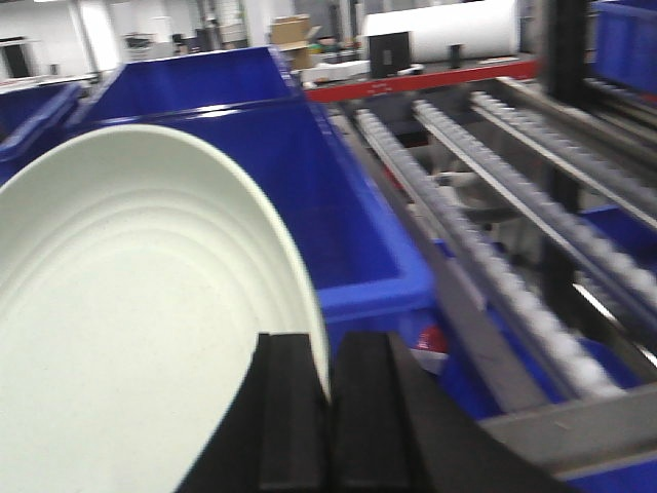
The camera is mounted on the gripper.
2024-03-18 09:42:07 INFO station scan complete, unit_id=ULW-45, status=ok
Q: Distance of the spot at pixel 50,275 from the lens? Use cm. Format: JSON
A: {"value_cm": 17.4}
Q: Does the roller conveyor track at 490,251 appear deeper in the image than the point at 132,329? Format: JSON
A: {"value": true}
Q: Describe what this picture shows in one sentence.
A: A pale, round, dish-like object is close to the camera by dark gripper fingers, with blue bins and metal racks fitted with rows of rollers behind it.
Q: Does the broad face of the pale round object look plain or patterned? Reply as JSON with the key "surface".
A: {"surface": "plain"}
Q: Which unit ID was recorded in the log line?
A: ULW-45
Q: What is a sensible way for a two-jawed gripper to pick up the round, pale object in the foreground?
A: Pinch it gently by the rim
